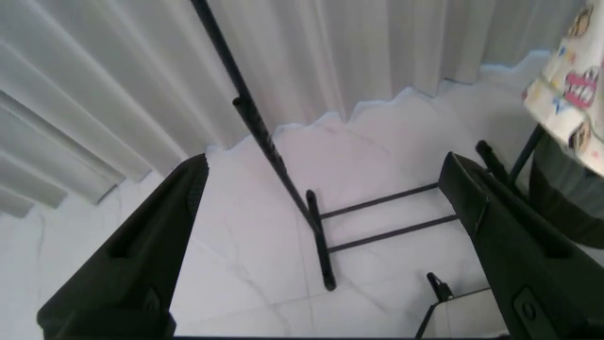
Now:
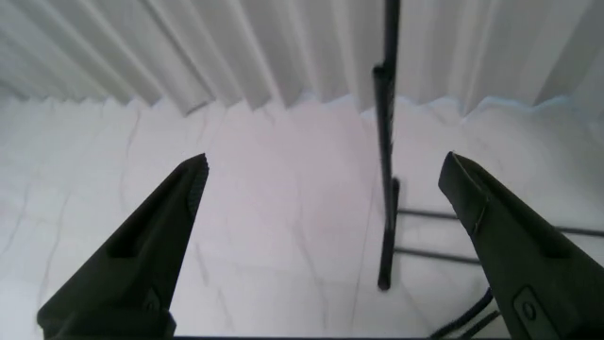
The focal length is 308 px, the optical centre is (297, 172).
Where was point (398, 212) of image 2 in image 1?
[321, 217]
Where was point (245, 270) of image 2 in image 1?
[202, 328]
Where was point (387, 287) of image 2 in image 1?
[333, 286]
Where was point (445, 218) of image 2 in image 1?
[361, 208]
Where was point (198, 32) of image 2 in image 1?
[86, 120]
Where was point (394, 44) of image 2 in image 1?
[240, 79]
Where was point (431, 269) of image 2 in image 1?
[363, 254]
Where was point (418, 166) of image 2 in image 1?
[325, 174]
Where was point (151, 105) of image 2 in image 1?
[55, 206]
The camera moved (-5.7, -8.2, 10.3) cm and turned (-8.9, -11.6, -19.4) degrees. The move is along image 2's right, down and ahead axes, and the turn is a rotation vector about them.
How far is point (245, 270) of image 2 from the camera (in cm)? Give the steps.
Match in image 1: (202, 328)
Lens distortion: small
Without the rotation = (202, 328) rotated by (8.9, 11.6, 19.4) degrees = (236, 241)
Parallax in y = 241 - 270 = -29 px
Pixels from centre = 241 - 172 = 69 px
Depth = (focal length · move down - pixels from centre · move ahead) / parallax = (308 · (-8.2) - 69 · 10.3) / (-29) = (-2525.6 - 710.7) / (-29) = -3236.3 / (-29) = 111.6 cm
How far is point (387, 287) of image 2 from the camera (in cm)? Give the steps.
Match in image 1: (333, 286)
Lens distortion: small
Without the rotation = (333, 286) rotated by (8.9, 11.6, 19.4) degrees = (362, 253)
Parallax in y = 253 - 287 = -34 px
Pixels from centre = 253 - 172 = 81 px
Depth = (focal length · move down - pixels from centre · move ahead) / parallax = (308 · (-8.2) - 81 · 10.3) / (-34) = (-2525.6 - 834.3) / (-34) = -3359.9 / (-34) = 98.8 cm
